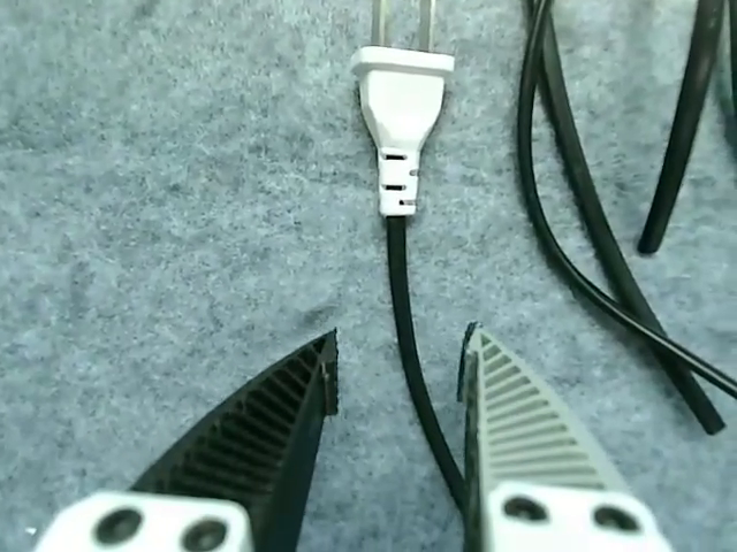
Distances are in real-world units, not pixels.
How far is the point at column 35, row 299 to the point at column 212, row 81?
Going straight from the point at column 35, row 299 to the point at column 212, row 81 covers 75 mm.
How far is the point at column 226, row 508 to the point at column 700, row 398?
Going straight from the point at column 226, row 508 to the point at column 700, row 398 covers 115 mm.
How far is the point at column 220, row 373 to the point at column 200, row 496?
Going straight from the point at column 220, row 373 to the point at column 200, row 496 covers 61 mm.
Taking 60 mm as the threshold, is the point at column 50, row 105 beyond it from the camera?
yes
What distance separates the point at column 700, row 398 from the camera?
Relative to the camera, the point at column 700, row 398 sits at a depth of 128 mm.
Between the point at column 226, row 508 and the point at column 212, row 81, how much farther out is the latter?
The distance from the camera to the point at column 212, row 81 minus the distance to the point at column 226, row 508 comes out to 60 mm.
Which one's further back, the point at column 200, row 496 or the point at column 220, row 373?
Looking at the point at column 200, row 496 and the point at column 220, row 373, the one further back is the point at column 220, row 373.
